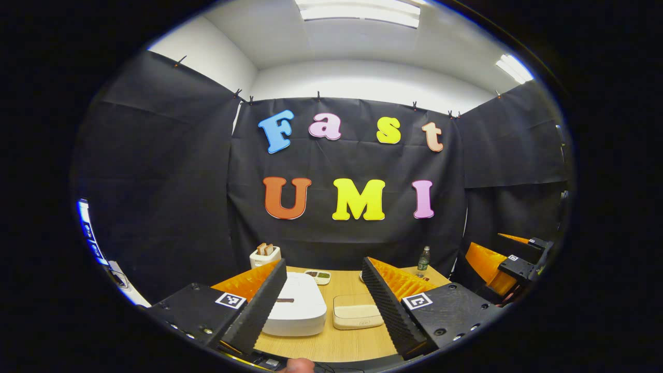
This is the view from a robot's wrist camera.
What's the depth to pixel (224, 161)? Use millimeters.
Answer: 899
How far off is pixel (374, 181) from whoever took this picture? Use millimeters.
Answer: 1047
Find the distance between pixel (412, 187) and the camera. Use millimeters.
Answer: 1006
540 mm — is pixel (349, 185) closer than that to the camera?
Answer: no
